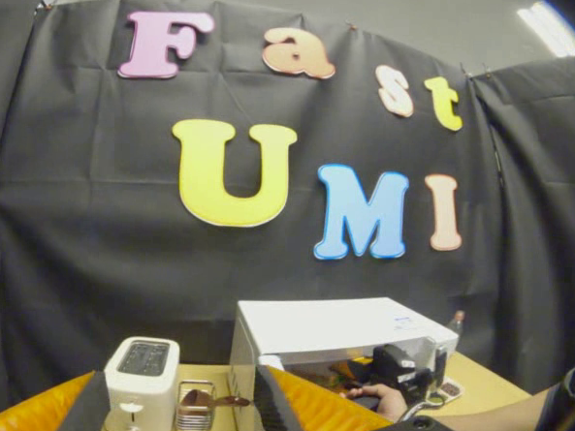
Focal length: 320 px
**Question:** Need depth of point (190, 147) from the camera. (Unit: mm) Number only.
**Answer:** 801

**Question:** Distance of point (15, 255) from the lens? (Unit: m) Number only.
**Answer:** 0.555

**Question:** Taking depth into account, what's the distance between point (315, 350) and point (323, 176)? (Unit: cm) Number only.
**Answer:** 62.4

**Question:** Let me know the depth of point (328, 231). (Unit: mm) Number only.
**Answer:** 960

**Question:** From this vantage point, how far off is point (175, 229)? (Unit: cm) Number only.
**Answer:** 75.7

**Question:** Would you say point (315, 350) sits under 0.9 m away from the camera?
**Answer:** Yes.

